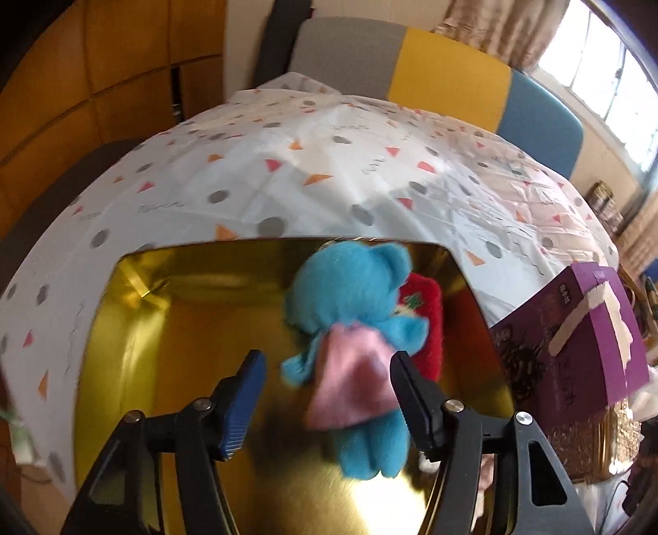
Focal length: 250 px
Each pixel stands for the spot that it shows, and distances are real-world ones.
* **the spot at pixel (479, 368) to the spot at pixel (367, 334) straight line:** 95 millimetres
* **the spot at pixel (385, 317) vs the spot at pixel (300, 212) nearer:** The spot at pixel (385, 317)
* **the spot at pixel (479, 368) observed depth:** 153 millimetres
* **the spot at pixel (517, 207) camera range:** 420 millimetres
